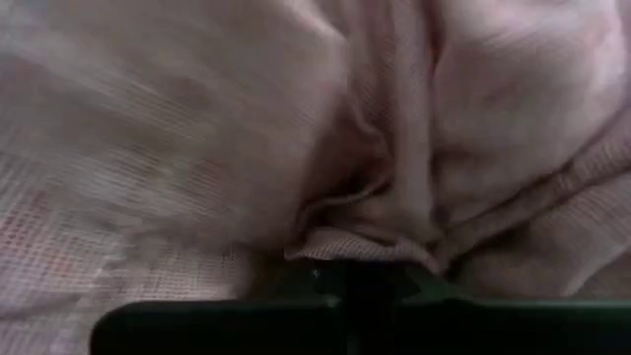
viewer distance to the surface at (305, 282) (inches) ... 2.5
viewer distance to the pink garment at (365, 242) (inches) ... 3.3
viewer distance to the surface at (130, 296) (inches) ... 3.3
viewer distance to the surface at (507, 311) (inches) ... 1.4
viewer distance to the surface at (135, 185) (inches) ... 3.2
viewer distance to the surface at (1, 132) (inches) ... 2.6
